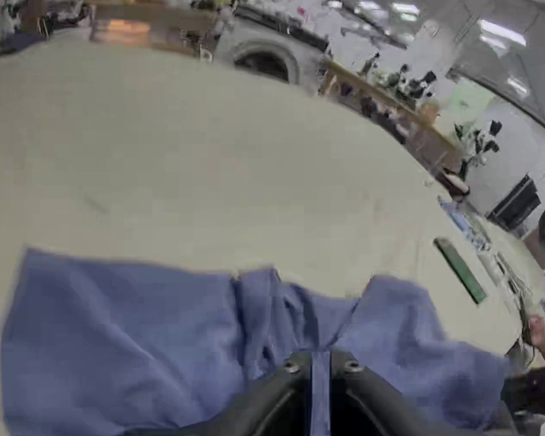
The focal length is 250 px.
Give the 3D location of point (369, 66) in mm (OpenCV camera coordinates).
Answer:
(2311, -4007, 5306)

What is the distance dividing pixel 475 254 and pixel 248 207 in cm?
62.7

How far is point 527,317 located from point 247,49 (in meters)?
1.67

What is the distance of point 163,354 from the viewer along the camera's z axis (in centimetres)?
13.9

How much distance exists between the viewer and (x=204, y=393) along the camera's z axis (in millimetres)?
128

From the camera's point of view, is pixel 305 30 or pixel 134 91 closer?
pixel 134 91

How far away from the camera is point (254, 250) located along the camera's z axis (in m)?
0.23

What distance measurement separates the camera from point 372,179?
0.51 meters

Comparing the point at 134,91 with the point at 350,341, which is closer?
the point at 350,341

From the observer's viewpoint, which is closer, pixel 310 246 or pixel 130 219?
pixel 130 219

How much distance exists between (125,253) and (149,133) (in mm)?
201

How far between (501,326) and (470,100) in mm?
5372

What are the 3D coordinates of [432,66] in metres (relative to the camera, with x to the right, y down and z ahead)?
(3.883, -4.116, 4.689)

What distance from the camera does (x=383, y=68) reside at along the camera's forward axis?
18.150 ft

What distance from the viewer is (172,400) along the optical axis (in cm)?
11.6

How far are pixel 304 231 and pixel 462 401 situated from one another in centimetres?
23.8

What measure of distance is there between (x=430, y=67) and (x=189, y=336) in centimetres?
727.9

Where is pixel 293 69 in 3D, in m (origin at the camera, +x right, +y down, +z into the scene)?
(0.088, -0.870, 1.286)

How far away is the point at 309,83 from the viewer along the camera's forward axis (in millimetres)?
1361

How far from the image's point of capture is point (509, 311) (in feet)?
1.21

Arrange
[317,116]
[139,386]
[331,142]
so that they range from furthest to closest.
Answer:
1. [317,116]
2. [331,142]
3. [139,386]

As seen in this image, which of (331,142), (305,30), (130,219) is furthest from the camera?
(305,30)
